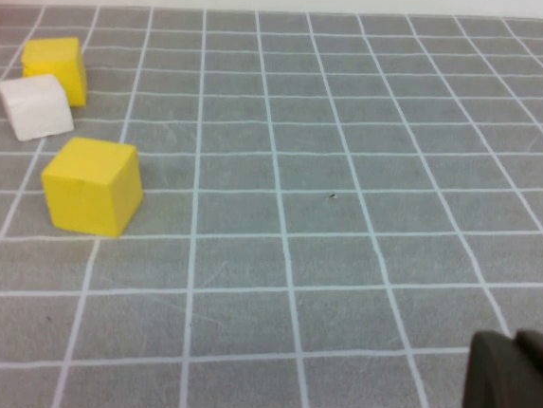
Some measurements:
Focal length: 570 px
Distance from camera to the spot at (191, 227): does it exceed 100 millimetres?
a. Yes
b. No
a
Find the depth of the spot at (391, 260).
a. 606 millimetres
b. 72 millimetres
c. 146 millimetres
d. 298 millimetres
d
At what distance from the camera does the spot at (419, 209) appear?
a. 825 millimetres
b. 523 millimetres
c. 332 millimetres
c
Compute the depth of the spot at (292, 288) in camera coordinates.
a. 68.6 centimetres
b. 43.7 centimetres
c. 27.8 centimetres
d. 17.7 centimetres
c
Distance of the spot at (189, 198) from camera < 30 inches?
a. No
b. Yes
b
